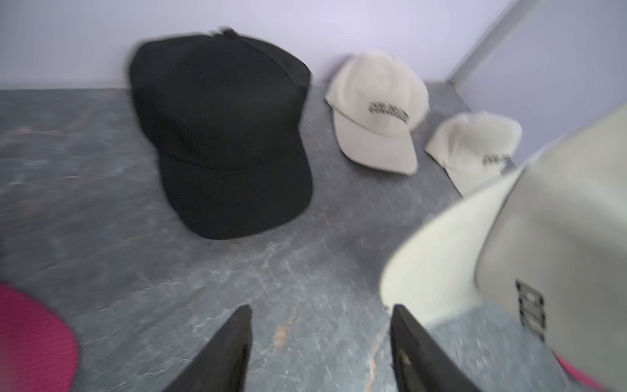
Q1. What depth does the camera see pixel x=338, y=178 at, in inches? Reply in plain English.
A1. Pixel x=338, y=178 has a depth from the camera of 14.3 in.

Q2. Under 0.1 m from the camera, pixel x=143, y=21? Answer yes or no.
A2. no

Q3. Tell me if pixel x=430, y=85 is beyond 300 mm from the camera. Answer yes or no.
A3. yes

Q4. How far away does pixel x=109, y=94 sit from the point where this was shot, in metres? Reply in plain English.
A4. The estimated depth of pixel x=109, y=94 from the camera is 0.299 m.

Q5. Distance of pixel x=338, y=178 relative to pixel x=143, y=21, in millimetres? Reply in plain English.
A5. Pixel x=143, y=21 and pixel x=338, y=178 sit about 335 mm from each other.

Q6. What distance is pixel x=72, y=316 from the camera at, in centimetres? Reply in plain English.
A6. From the viewpoint of this photo, pixel x=72, y=316 is 19.5 cm away.

